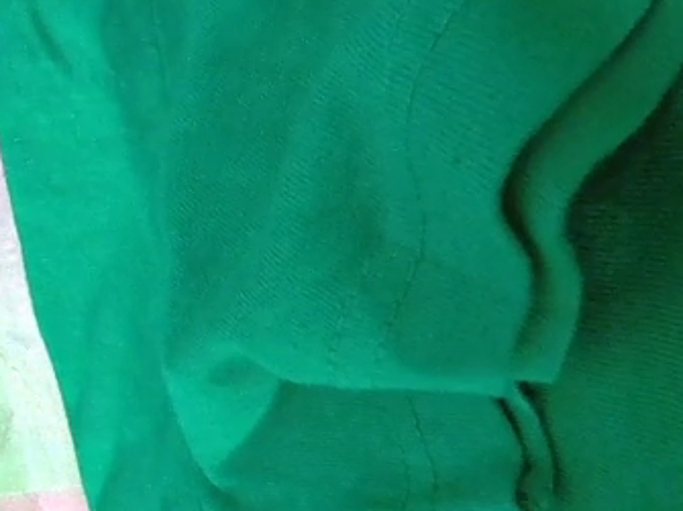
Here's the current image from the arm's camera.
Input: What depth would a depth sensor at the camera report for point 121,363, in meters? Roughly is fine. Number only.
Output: 0.21
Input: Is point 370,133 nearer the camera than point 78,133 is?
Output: Yes.
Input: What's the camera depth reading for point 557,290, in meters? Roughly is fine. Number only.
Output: 0.10
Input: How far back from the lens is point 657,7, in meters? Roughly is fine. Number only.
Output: 0.09
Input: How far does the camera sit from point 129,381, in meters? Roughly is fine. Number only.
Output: 0.21
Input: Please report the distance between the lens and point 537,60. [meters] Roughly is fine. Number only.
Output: 0.09
